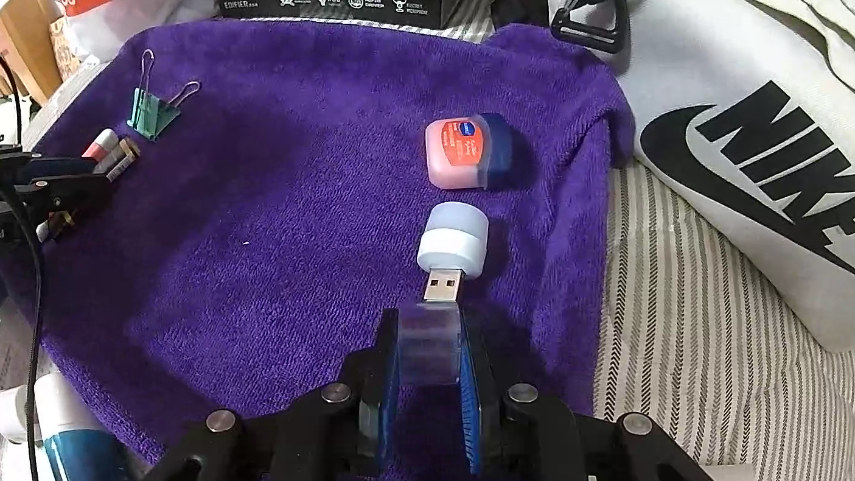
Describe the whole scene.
A purple towel is spread over a striped fabric surface, with a small pink container and a round white USB device near the middle and a green binder clip toward the upper left. A black gripper with clear and blue parts reaches in from the bottom edge. A pale bag with a black Nike logo lies on the right, and a black box marked Edifier sits at the top.

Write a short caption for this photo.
Gripper over a purple towel

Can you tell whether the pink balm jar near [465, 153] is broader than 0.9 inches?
yes

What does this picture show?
A gripper reaches over a purple towel where small items, including a round white object with a USB plug and a little pink jar, are laid out.

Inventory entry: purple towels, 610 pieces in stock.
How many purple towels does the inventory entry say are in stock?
The entry lists 610 pieces in stock.

